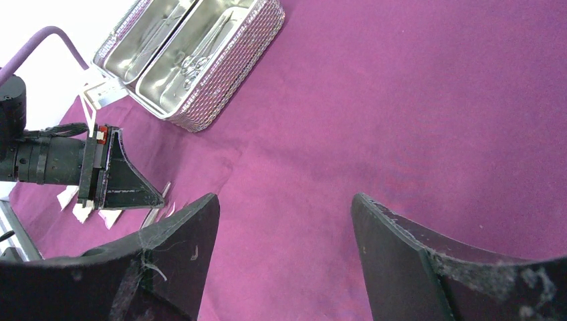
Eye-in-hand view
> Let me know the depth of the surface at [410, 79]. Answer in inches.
approximately 12.4 inches
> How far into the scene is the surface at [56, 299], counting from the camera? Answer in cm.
approximately 5.0 centimetres
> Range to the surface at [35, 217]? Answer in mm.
approximately 560 millimetres
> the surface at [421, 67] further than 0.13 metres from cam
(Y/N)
Y
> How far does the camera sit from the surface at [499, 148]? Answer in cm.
approximately 25.1 centimetres
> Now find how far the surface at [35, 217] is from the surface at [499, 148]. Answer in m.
approximately 0.755 metres
